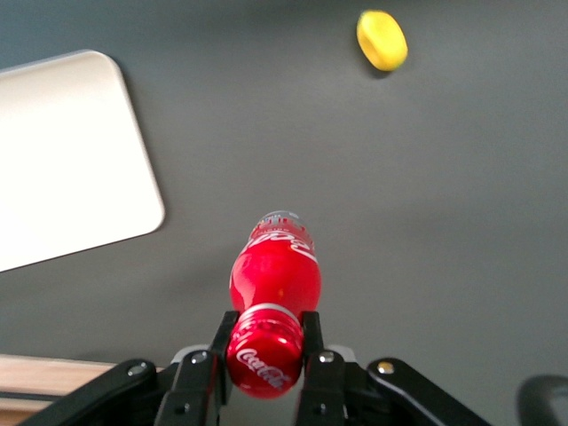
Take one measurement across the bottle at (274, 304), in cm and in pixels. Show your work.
Actual size ≈ 4.0 cm
Edge pixels: (232, 302), (315, 306)
Size in the image = √((315 - 232)² + (306 - 302)²) = 83 px
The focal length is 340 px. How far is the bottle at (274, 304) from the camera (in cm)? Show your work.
Depth = focal length · actual size / size in the image = 340 · 4.0 / 83 = 16.4 cm
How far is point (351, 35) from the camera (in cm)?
48.8
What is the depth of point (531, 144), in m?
0.52
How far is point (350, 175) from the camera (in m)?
0.53
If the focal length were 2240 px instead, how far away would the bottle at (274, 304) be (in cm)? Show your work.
Depth = focal length · actual size / size in the image = 2240 · 4.0 / 83 = 108.0 cm
